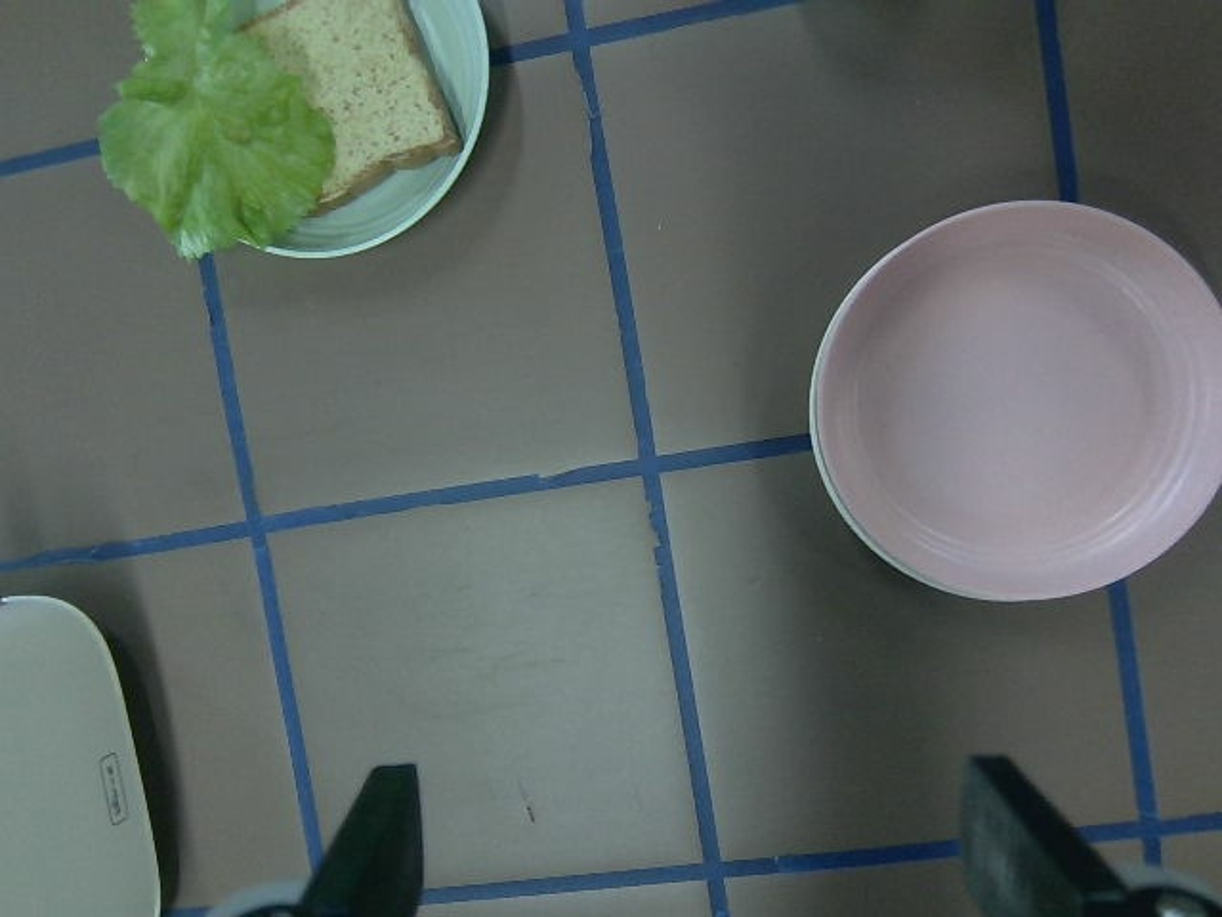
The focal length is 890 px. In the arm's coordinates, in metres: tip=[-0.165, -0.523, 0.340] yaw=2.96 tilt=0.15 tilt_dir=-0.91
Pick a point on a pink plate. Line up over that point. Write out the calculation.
Pink plate: pixel (1016, 386)
Spot straight below the gripper: (709, 551)
Offset right in the image ≈ 0.165 m
Offset up in the image ≈ 0.089 m
Image right, in the arm's axes = (cos(yaw), sin(yaw)) = (cos(2.96), sin(2.96)) = (-0.984, 0.181)
Image up, in the arm's axes = (-sin(yaw), cos(yaw)) = (-0.181, -0.984)
Move = offset right × image right + offset up × image up = 0.165 × (-0.984, 0.181) + 0.089 × (-0.181, -0.984) = (-0.178, -0.058) m
Target = tip + move = (-0.165, -0.523) + (-0.178, -0.058) = (-0.343, -0.581) m
Distance to move = √((-0.178)² + (-0.058)²) = 0.187 m
Lined up before moving (within 0.02 m)? 0.187 ≥ 0.02, so no
